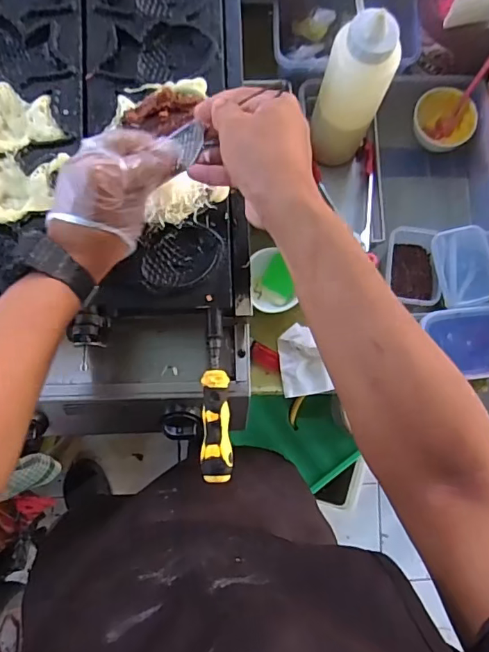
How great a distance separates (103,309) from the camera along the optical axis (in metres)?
0.539

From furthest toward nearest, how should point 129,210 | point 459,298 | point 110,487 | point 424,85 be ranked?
point 110,487 > point 424,85 > point 459,298 > point 129,210

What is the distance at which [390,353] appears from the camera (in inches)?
14.38

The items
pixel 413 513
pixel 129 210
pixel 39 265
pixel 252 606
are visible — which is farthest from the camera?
pixel 129 210

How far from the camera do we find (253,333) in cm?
73.8

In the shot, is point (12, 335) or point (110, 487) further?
point (110, 487)

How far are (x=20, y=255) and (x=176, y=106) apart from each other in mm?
257

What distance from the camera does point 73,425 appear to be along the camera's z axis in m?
0.610

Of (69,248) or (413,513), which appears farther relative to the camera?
(69,248)

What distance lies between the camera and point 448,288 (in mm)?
695

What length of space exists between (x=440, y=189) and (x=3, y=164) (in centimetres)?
62.5

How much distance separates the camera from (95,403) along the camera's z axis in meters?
0.590

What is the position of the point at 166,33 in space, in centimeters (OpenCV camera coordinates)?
(-8.8, -32.6, 60.5)

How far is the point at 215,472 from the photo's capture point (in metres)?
0.512

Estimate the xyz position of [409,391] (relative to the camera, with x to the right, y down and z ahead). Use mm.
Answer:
(120, 49, 357)

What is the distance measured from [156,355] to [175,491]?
0.173 meters

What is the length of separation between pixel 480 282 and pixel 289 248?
416mm

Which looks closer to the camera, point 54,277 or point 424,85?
point 54,277

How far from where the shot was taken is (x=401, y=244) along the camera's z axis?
724 mm

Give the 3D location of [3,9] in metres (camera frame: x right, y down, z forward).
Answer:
(-0.266, -0.344, 0.592)

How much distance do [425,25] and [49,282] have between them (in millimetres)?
662

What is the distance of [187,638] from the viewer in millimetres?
252

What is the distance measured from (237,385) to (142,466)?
2.836 ft
